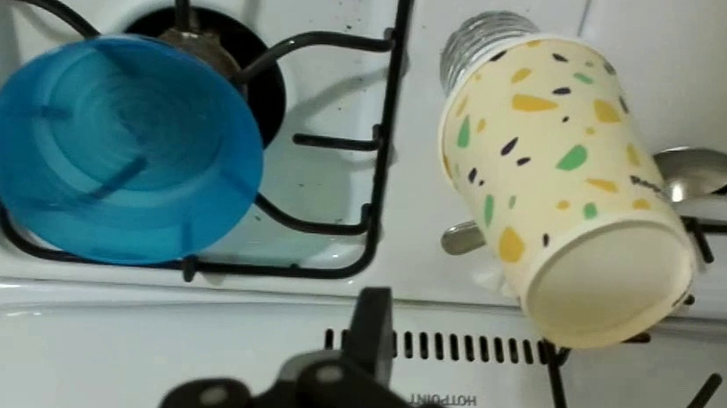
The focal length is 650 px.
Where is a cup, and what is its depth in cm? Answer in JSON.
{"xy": [551, 171], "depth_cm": 22.1}
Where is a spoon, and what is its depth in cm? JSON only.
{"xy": [700, 168], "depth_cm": 40.9}
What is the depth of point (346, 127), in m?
0.41
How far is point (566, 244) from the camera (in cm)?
20.6
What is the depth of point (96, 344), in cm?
40.3
